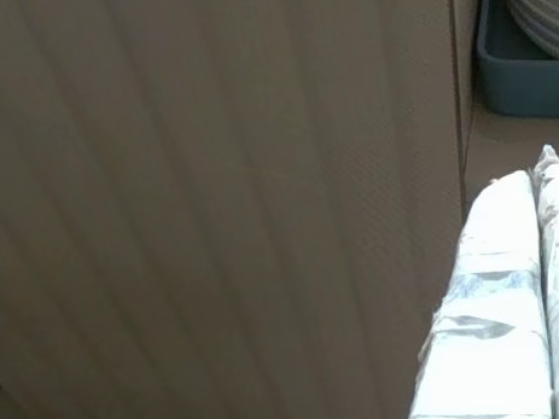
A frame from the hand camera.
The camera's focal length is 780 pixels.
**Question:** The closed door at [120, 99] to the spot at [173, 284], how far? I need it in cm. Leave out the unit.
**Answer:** 15.8

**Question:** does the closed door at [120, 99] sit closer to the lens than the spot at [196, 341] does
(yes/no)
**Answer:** yes

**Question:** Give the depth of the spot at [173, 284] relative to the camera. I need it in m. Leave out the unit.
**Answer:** 0.559

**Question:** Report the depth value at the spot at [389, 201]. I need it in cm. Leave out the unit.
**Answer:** 44.5

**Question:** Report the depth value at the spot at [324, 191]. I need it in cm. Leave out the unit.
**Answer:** 45.5

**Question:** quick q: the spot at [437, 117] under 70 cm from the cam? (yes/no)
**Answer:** yes

